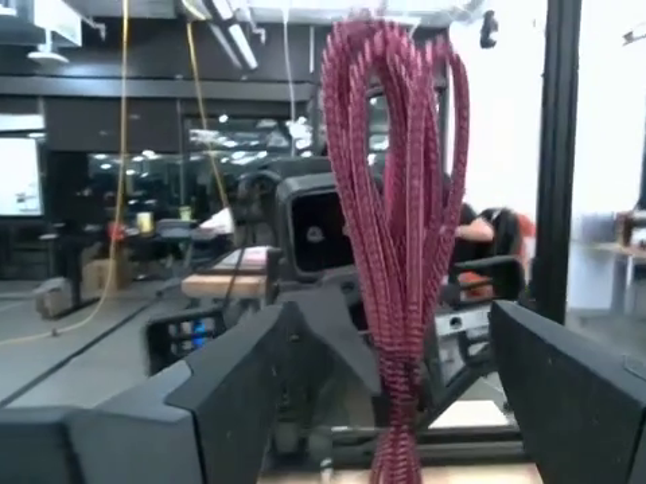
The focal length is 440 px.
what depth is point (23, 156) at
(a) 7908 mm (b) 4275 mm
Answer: b
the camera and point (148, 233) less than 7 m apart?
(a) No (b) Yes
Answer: b
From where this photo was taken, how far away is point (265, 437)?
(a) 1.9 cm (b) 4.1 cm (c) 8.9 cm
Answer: c
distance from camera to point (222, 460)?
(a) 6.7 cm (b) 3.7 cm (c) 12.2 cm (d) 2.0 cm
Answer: a
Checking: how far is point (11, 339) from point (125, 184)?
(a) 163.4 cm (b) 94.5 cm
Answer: a
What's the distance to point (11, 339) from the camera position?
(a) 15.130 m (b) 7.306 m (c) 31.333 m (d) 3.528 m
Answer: d
